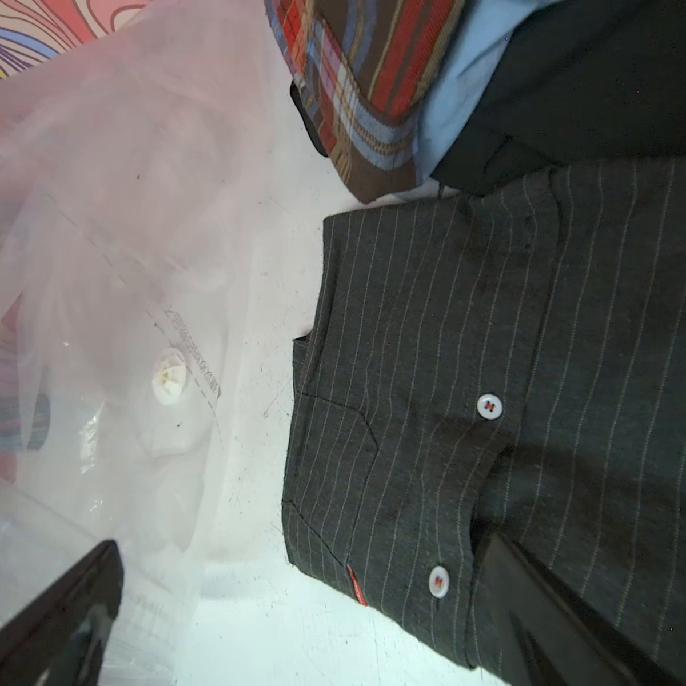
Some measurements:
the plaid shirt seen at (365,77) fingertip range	6.9 inches
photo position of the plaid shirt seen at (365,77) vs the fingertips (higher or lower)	higher
